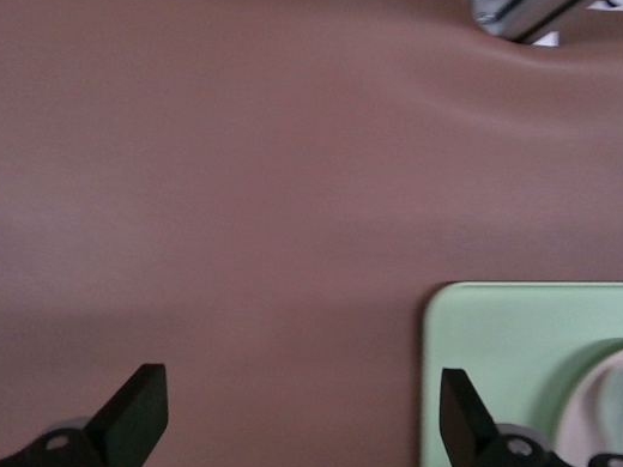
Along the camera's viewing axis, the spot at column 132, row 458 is 130mm out.
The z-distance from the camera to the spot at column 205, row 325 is 369mm.
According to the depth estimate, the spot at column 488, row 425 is 117mm from the camera.
